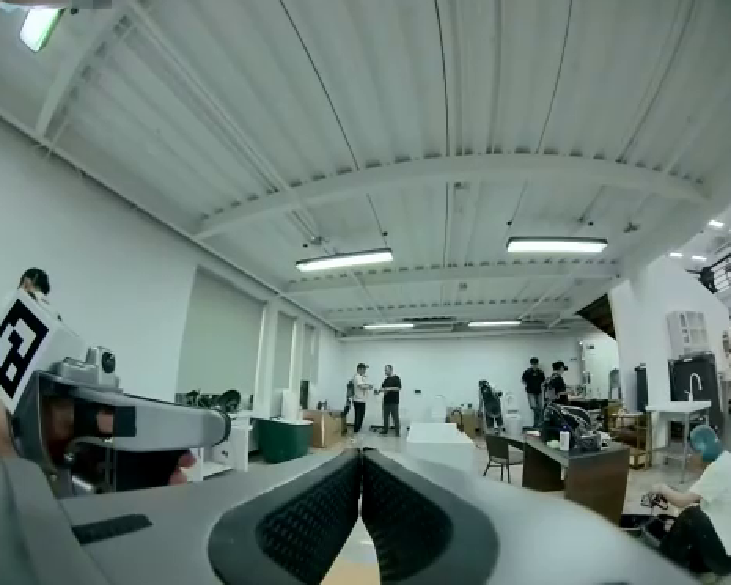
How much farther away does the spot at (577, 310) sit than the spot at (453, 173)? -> Estimated 2.18m.
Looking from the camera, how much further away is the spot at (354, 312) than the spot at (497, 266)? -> My estimate is 1.45m.
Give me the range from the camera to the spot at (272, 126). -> Roughly 1.52m from the viewpoint.
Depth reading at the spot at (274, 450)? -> It's roughly 2.68m from the lens.
